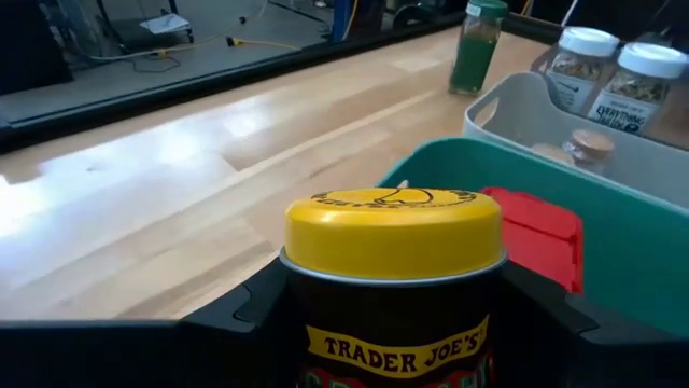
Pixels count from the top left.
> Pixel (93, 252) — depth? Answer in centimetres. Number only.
23.0
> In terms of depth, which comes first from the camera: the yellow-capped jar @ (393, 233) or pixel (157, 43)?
yellow-capped jar @ (393, 233)
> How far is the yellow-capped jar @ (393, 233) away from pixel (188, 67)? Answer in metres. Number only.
2.856
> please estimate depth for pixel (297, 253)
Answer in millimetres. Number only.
74
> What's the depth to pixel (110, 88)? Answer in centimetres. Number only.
198.1
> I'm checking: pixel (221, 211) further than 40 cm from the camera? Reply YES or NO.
NO
